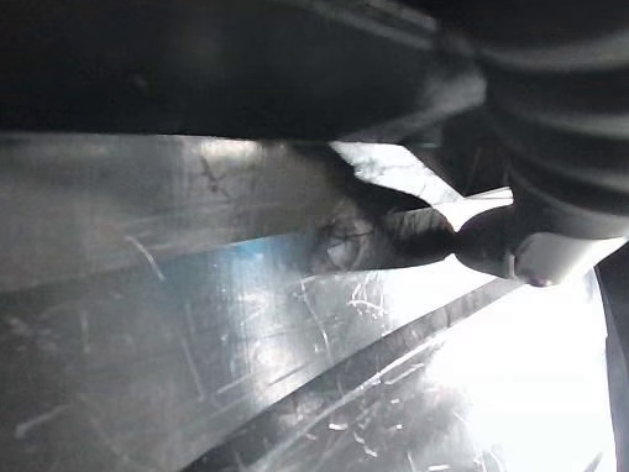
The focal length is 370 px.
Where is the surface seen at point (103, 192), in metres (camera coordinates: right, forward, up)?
(-0.035, 0.064, 0.007)

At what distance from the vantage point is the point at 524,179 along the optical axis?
2.78 inches

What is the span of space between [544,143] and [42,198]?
79 mm

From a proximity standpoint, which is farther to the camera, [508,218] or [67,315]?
[508,218]

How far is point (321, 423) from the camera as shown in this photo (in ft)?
0.268

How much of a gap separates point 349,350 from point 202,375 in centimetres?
3.4

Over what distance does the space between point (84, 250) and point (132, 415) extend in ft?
0.094

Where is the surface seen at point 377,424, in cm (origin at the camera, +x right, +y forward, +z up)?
(1.5, 8.8, -4.6)

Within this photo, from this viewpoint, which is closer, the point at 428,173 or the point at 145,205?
the point at 145,205

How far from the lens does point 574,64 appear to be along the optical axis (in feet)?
0.160

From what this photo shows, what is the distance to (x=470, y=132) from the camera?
9.6cm

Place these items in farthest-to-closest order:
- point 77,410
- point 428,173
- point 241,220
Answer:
point 428,173 > point 241,220 > point 77,410

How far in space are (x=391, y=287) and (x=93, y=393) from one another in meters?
0.069

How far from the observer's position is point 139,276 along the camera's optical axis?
0.215 feet

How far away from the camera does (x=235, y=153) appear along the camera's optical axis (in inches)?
3.09

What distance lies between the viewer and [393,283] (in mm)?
98

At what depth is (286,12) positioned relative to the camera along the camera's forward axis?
5.0 centimetres

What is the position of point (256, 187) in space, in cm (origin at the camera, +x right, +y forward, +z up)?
(-1.2, 8.1, 1.0)

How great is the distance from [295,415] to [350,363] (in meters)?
0.017

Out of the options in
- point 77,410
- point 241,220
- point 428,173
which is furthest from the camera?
point 428,173

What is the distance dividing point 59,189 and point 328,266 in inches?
2.09

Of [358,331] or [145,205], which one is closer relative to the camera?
[145,205]

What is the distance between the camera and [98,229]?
6.3cm
